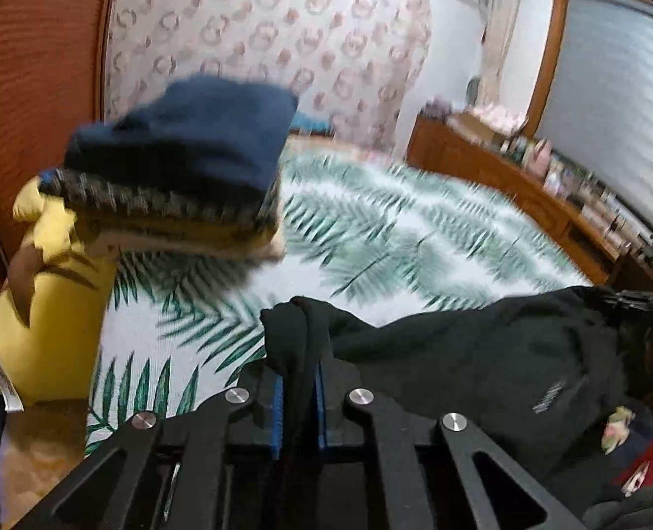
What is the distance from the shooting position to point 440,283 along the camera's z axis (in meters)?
0.273

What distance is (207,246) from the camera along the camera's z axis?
22.1cm

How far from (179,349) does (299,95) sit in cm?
207.3

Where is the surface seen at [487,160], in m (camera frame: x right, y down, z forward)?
(0.970, -0.615, 1.548)

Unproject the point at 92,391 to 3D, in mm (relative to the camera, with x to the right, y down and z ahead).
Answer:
(-127, 71, 120)

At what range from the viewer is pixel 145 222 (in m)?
0.189

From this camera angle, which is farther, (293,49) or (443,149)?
(443,149)

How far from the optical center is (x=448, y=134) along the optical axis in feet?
6.082

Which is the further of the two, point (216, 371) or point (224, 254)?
point (224, 254)

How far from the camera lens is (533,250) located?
0.417 metres

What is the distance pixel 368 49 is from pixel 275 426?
227.1 cm

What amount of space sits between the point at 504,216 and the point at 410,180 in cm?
19.8

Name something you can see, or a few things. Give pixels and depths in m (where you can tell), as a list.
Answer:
- black garment [480,356]
- palm-leaf bedspread [357,248]: 0.282 m
- yellow plush toy [47,307]: 0.217 m

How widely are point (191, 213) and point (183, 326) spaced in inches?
2.93

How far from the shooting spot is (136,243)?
0.679ft

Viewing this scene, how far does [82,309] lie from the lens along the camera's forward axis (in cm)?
25.8

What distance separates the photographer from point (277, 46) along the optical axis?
158.9 cm

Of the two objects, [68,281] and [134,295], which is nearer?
[134,295]
